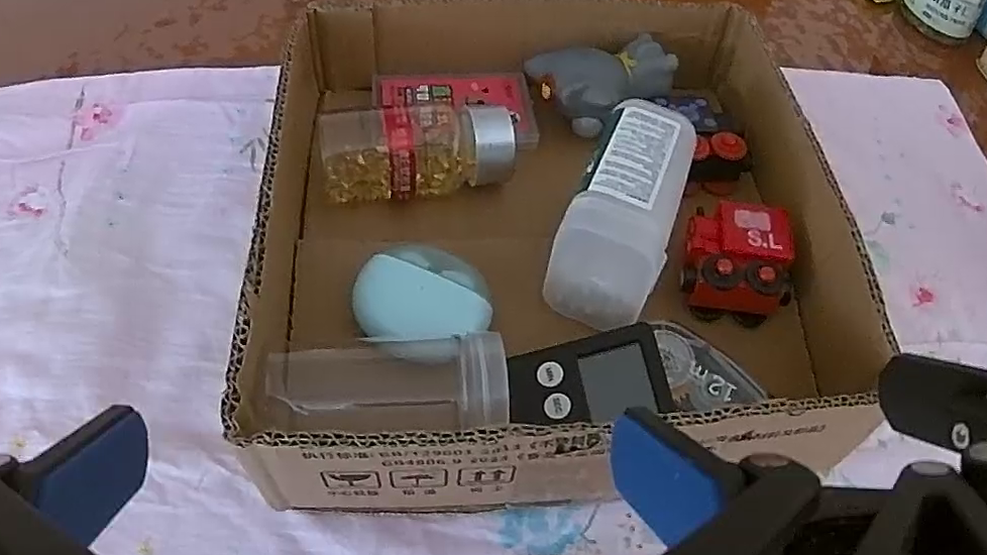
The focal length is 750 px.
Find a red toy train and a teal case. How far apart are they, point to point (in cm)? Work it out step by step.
Red toy train: pixel (740, 256), depth ≈ 30.2 cm
Teal case: pixel (420, 302), depth ≈ 30.6 cm
Difference in the image plane ≈ 14.2 cm
Depth difference = 30.6 - 30.2 = 0.4 cm
Distance = √(difference in the image plane² + depth difference²) = √(14.2² + 0.4²) = 14.2 cm
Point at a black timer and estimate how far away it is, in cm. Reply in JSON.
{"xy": [591, 384], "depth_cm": 28.8}
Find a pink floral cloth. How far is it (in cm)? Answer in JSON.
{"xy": [6, 246], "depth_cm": 37.9}
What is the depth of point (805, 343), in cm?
30.6
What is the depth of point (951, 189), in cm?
37.7
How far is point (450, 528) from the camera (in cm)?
28.5
